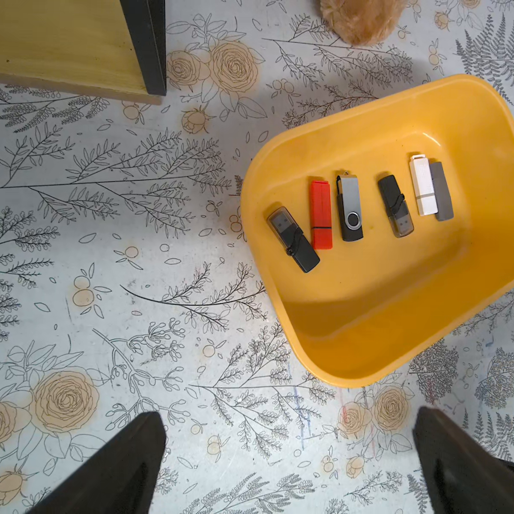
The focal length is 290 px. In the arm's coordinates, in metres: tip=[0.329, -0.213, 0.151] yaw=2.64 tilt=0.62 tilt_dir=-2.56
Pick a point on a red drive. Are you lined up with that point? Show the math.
Red drive: pixel (320, 188)
Where the gripper would land if it went straight down: (226, 337)
Error right in the image ≈ 0.077 m
Error up in the image ≈ 0.117 m
Image right, in the arm's axes = (cos(yaw), sin(yaw)) = (cos(2.64), sin(2.64)) = (-0.877, 0.481)
Image up, in the arm's axes = (-sin(yaw), cos(yaw)) = (-0.481, -0.877)
Move = error right × image right + error up × image up = 0.077 × (-0.877, 0.481) + 0.117 × (-0.481, -0.877) = (-0.124, -0.066) m
Goal = tip + move = (0.329, -0.213) + (-0.124, -0.066) = (0.205, -0.279) m
Distance to move = √((-0.124)² + (-0.066)²) = 0.140 m
Lined up (within 0.02 m)? 0.140 ≥ 0.02, so no
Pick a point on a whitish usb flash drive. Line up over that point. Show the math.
Whitish usb flash drive: pixel (420, 170)
Where the gripper would land if it went straight down: (226, 337)
Error right in the image ≈ 0.182 m
Error up in the image ≈ 0.142 m
Image right, in the arm's axes = (cos(yaw), sin(yaw)) = (cos(2.64), sin(2.64)) = (-0.877, 0.481)
Image up, in the arm's axes = (-sin(yaw), cos(yaw)) = (-0.481, -0.877)
Move = error right × image right + error up × image up = 0.182 × (-0.877, 0.481) + 0.142 × (-0.481, -0.877) = (-0.228, -0.037) m
Goal = tip + move = (0.329, -0.213) + (-0.228, -0.037) = (0.101, -0.250) m
Distance to move = √((-0.228)² + (-0.037)²) = 0.231 m
Lined up to begin with (within 0.02 m)? 0.231 ≥ 0.02, so no
